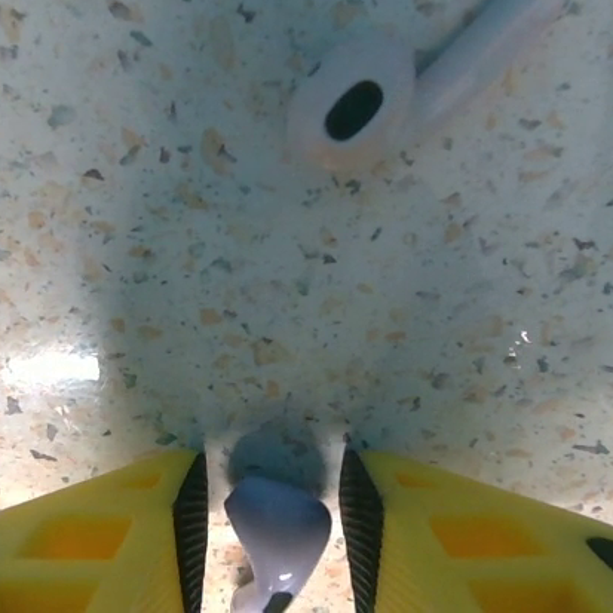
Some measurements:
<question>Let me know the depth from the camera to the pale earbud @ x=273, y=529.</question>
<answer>3.4 in.</answer>
